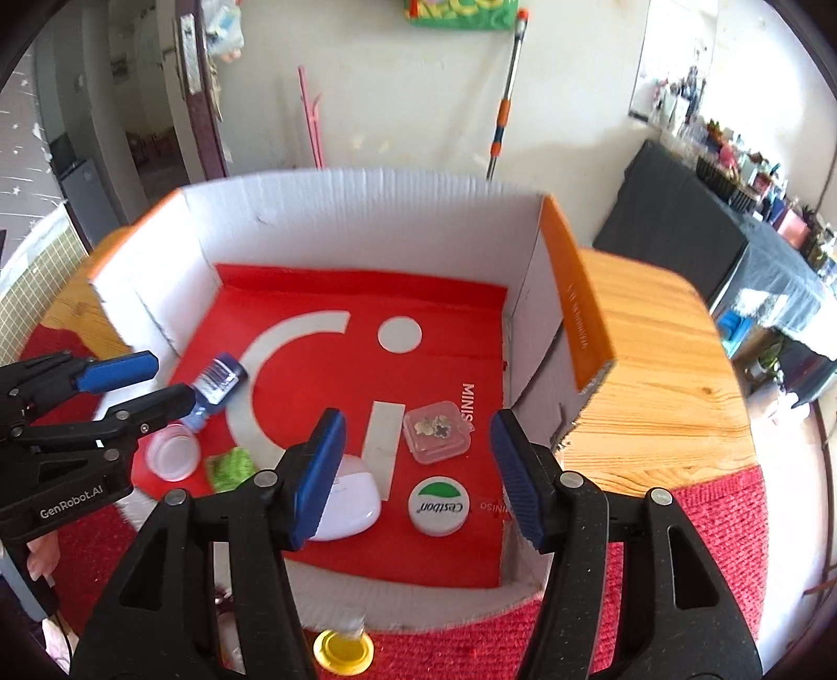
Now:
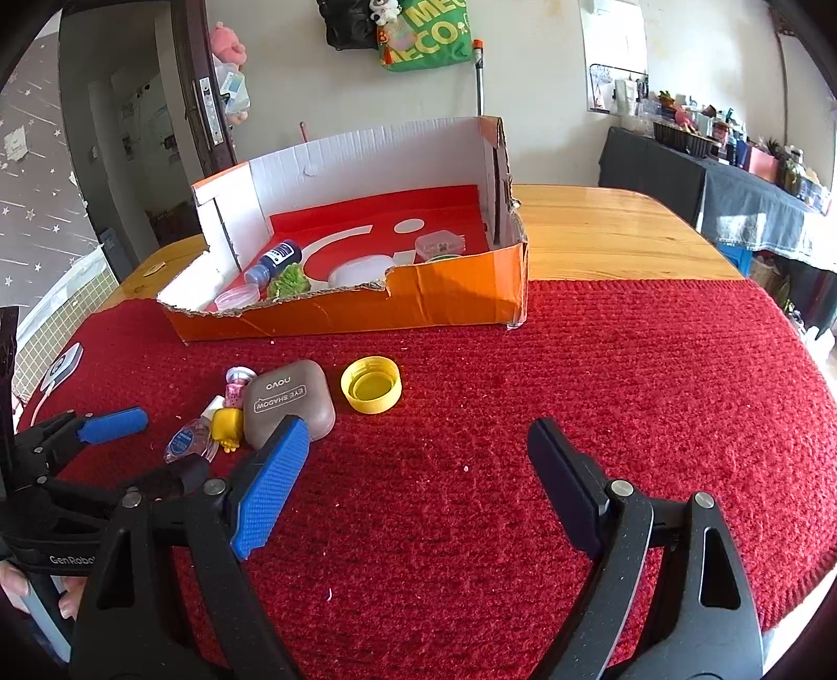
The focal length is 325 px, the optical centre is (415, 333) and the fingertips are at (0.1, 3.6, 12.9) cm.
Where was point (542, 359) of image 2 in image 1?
[517, 630]
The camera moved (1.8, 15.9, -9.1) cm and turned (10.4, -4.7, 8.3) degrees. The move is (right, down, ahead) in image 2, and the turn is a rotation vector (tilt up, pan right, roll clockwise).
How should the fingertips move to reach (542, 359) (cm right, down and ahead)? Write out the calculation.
Match in image 1: (517, 630)
Lens distortion: too large to triangulate
Depth by eye: about 17.0 cm
Right of the camera: about 7.0 cm
Down from the camera: about 1.4 cm
Offset = (right, down, depth) - fingertips = (7.0, 1.4, 17.0) - (0.1, 3.6, 12.9) = (6.9, -2.2, 4.1) cm
Between the fingers? no
